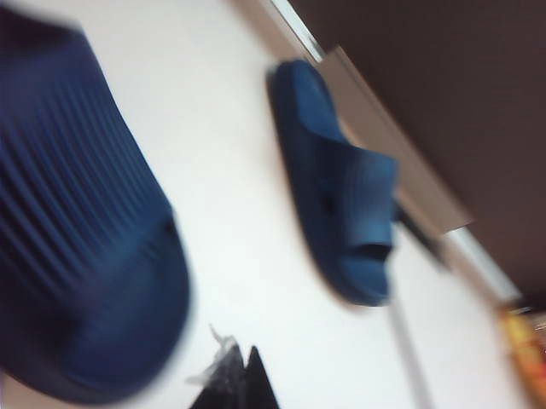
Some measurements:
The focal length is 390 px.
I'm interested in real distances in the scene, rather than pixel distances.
* **distance between the spot at pixel column 426, row 286 and the spot at pixel column 430, row 211:** 18.0 cm
* **spatial distance the spot at pixel column 377, row 244 to the spot at pixel column 96, row 118:** 30.9 cm
* **camera distance difference the spot at pixel column 430, row 211 vs the spot at pixel column 23, row 348:** 53.7 cm
* **the spot at pixel column 426, row 286 depth:** 55.5 cm
* **which nearer the spot at pixel column 95, row 123 vs the spot at pixel column 377, row 244:** the spot at pixel column 95, row 123
